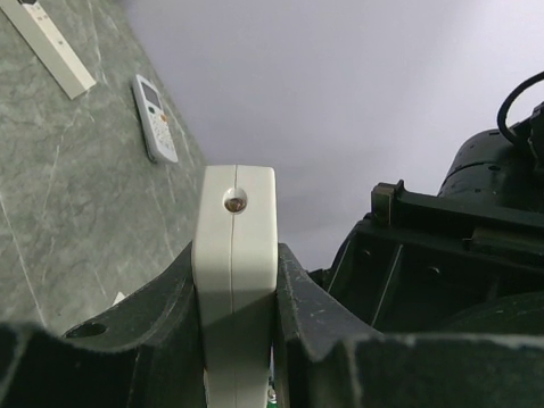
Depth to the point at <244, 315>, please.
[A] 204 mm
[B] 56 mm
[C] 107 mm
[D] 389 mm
C
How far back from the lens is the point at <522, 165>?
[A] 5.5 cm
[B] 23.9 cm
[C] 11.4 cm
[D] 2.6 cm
B
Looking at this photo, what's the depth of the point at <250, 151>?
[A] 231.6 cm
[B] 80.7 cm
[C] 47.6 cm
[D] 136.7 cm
B
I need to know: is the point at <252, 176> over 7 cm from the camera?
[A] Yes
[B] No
A
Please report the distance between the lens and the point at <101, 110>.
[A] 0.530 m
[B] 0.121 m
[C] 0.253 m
A
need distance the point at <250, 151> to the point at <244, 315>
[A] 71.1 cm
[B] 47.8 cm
A
